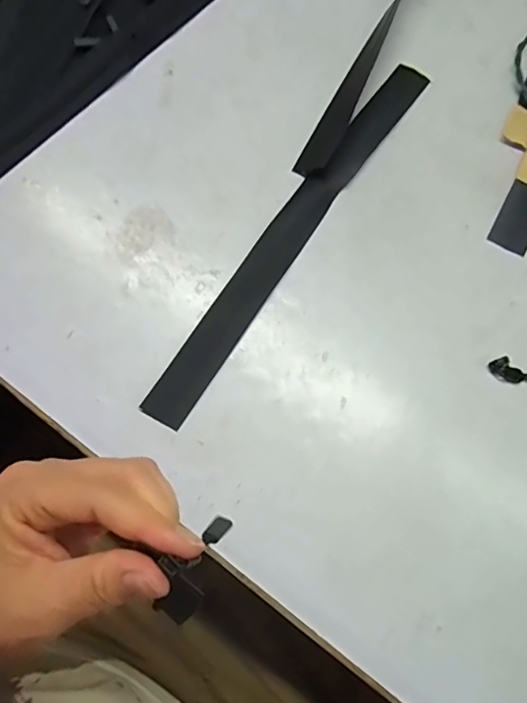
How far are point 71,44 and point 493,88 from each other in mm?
349

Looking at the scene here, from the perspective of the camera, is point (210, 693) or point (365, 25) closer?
point (210, 693)

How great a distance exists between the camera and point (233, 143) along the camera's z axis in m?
0.433

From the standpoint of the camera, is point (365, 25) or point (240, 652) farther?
point (365, 25)

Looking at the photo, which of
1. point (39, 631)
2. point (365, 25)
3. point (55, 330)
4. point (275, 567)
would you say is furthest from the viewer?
point (365, 25)

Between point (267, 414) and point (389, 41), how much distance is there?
13.14 inches

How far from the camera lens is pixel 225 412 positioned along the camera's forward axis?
1.210 feet

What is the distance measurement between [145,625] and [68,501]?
267 mm

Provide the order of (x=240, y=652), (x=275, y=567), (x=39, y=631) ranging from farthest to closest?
1. (x=240, y=652)
2. (x=275, y=567)
3. (x=39, y=631)

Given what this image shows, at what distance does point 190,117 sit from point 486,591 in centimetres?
41.0

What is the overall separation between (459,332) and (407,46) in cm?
25.4

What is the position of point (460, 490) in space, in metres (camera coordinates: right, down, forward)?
(0.133, 0.094, 0.359)

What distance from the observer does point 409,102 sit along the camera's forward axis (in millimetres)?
450

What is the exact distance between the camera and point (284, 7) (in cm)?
48.0

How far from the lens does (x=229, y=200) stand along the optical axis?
1.358 feet

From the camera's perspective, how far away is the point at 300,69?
460mm

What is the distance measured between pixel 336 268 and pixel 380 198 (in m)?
0.070

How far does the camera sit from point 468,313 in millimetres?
395

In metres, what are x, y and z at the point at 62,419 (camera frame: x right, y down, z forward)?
(-0.136, 0.046, 0.359)

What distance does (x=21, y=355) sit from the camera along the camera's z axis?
374mm

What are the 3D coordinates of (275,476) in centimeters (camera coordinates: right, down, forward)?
(0.8, 8.4, 35.6)

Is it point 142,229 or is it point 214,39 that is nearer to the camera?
point 142,229

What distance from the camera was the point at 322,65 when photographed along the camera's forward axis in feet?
1.510
